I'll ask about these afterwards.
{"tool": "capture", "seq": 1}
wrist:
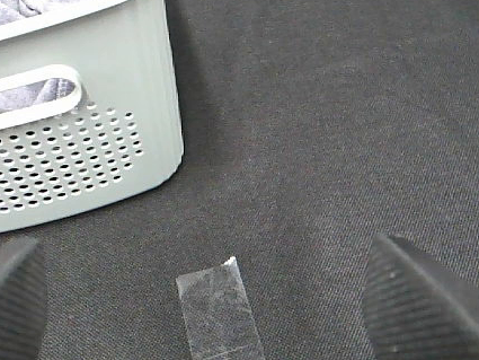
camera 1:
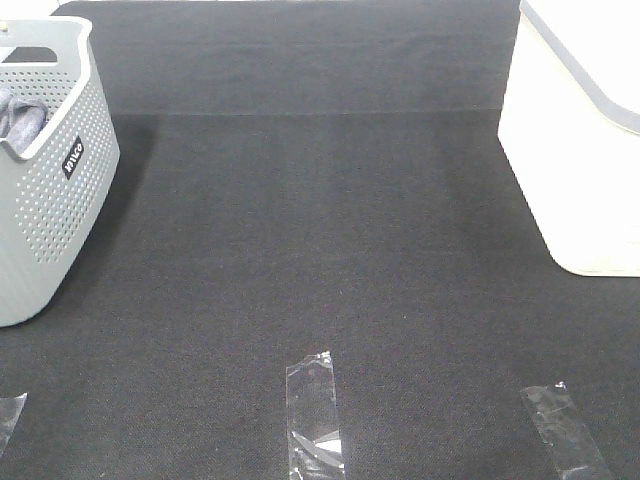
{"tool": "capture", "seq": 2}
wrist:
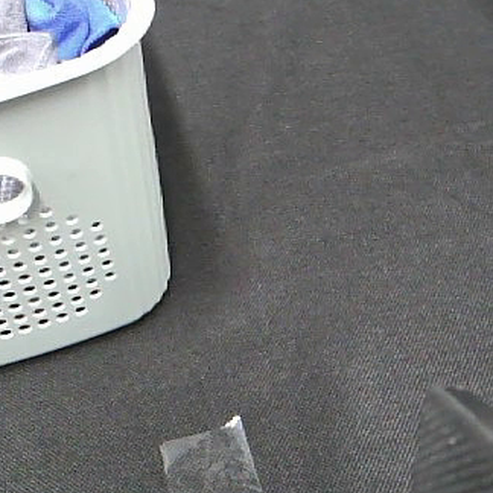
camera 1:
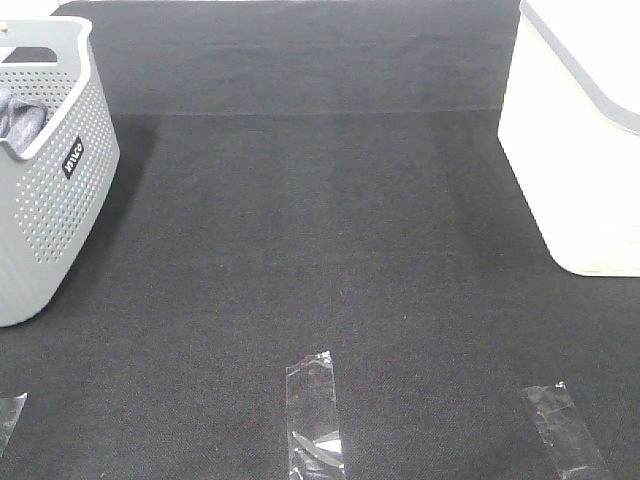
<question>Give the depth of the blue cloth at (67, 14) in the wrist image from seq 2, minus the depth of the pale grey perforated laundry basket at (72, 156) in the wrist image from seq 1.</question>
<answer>13.0 centimetres</answer>
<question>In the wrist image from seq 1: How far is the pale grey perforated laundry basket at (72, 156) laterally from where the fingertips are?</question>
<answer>8.3 centimetres to the left</answer>
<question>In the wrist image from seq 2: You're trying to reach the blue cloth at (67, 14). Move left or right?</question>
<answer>Left</answer>
